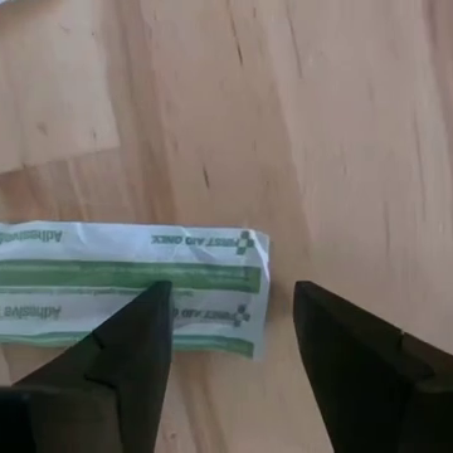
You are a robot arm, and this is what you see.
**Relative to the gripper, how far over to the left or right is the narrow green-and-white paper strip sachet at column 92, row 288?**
Left by 1.5 inches.

